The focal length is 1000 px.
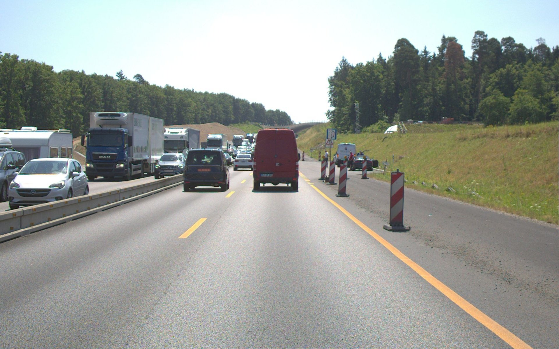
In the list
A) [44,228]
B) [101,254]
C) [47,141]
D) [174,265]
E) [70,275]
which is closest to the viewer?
[70,275]

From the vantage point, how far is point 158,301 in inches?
420

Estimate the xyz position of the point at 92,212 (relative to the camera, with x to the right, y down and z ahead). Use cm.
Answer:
(-456, 101, 2453)

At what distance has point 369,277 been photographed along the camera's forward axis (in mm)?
12714

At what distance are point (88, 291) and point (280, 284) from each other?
7.39 feet

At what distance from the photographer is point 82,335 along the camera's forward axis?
27.8 ft

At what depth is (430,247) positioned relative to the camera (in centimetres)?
1693

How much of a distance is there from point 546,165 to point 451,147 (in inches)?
1318

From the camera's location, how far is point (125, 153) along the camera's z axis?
57.5m

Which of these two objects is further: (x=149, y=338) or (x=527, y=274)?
(x=527, y=274)

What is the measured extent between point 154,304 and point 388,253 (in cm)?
640

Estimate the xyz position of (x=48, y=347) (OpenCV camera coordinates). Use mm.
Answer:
(-1840, 1411, 8015)

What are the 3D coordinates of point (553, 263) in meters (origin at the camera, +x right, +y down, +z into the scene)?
(4.08, 1.35, 14.73)

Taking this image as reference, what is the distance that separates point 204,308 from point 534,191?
30612 mm

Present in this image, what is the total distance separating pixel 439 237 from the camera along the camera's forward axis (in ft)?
62.4

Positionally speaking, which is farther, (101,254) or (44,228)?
(44,228)

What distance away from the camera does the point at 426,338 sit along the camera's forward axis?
857 centimetres

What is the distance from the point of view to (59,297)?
10949mm

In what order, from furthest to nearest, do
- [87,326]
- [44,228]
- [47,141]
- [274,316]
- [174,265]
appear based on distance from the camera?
[47,141]
[44,228]
[174,265]
[274,316]
[87,326]

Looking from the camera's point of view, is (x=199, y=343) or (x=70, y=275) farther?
(x=70, y=275)

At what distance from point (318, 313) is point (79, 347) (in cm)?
267

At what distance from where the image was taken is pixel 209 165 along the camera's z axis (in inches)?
1614

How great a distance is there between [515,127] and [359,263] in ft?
147
